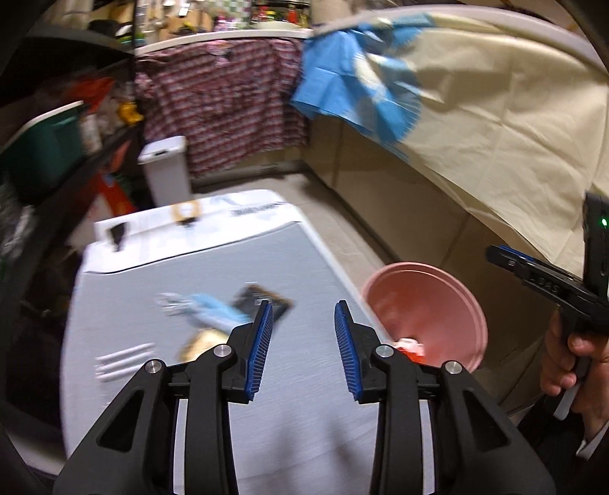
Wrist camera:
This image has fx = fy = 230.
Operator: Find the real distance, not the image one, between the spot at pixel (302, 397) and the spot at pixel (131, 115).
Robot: 44.8 inches
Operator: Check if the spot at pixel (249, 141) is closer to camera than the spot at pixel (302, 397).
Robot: nope
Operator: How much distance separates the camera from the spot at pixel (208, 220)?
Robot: 16.4 inches
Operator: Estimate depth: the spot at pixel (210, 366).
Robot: 2.6 inches
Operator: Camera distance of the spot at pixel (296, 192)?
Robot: 45.5 inches
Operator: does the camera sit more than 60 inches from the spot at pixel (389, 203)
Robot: nope
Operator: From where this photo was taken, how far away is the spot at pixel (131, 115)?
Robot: 26.7 inches
